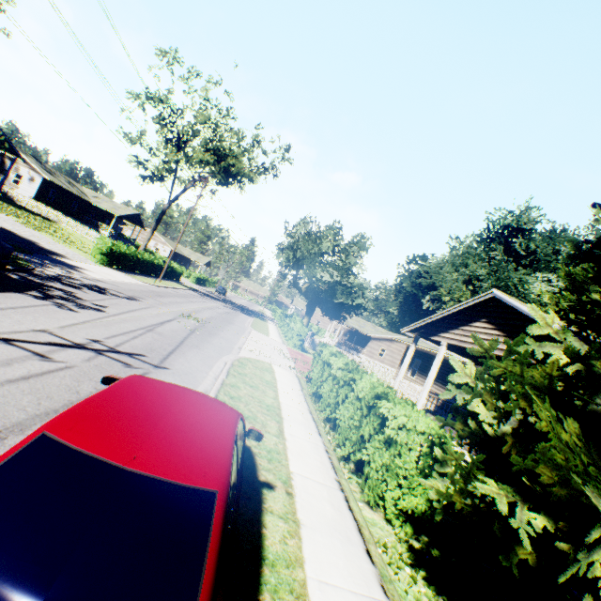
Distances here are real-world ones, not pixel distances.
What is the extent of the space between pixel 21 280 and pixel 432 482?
13.9m

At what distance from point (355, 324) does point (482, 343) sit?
47.4 meters

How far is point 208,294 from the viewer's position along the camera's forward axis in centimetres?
4531

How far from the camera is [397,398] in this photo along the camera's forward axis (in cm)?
732

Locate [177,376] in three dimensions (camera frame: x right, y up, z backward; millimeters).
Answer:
(-3422, -2111, -8391)

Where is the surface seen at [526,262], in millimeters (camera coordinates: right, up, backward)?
(42980, 7238, -57188)

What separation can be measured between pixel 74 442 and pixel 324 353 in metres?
11.5

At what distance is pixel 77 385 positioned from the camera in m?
5.70

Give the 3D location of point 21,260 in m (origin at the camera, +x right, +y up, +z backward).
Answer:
(-12.26, 1.75, -13.19)

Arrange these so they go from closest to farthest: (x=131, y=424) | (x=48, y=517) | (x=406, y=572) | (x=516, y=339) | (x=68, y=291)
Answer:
(x=48, y=517), (x=131, y=424), (x=516, y=339), (x=406, y=572), (x=68, y=291)

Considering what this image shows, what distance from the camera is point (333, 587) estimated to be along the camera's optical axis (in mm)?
3658

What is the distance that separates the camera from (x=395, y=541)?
17.0 ft

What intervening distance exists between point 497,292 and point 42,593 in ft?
41.7

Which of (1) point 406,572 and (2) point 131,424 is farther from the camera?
(1) point 406,572

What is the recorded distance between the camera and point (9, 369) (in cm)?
525

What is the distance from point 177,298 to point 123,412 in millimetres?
24296

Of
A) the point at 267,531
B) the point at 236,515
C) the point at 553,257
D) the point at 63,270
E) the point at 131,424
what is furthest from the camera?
the point at 553,257

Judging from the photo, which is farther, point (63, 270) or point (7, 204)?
point (7, 204)

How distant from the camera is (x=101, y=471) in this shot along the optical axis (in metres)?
1.93

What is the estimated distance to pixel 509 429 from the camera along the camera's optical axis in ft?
13.4

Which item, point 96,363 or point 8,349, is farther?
point 96,363

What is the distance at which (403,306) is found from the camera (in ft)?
228

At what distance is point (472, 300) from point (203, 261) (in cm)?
7406
